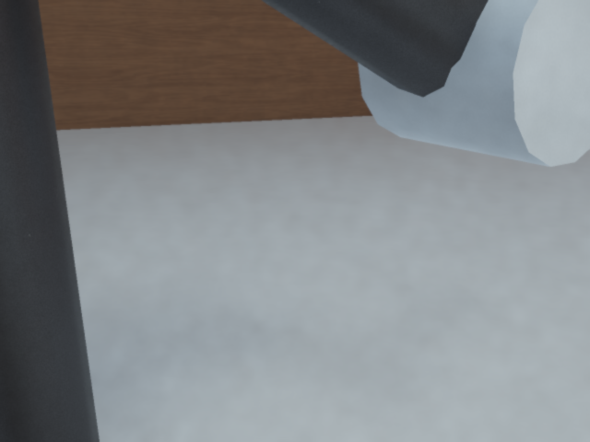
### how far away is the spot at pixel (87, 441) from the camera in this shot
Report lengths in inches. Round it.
The depth at the spot at pixel (87, 441) is 13 inches.

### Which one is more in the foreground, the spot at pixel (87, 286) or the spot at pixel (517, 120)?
Between the spot at pixel (87, 286) and the spot at pixel (517, 120), the one closer to the camera is the spot at pixel (517, 120).

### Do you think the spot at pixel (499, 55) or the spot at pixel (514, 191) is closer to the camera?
Looking at the spot at pixel (499, 55) and the spot at pixel (514, 191), what sits nearer the lens is the spot at pixel (499, 55).

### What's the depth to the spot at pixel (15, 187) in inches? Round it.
By my estimate, the spot at pixel (15, 187) is 11 inches from the camera.

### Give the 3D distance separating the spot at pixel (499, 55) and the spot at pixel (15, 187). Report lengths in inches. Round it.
The 3D distance between the spot at pixel (499, 55) and the spot at pixel (15, 187) comes to 8 inches.

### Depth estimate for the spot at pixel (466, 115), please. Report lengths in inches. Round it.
The distance from the camera to the spot at pixel (466, 115) is 13 inches.

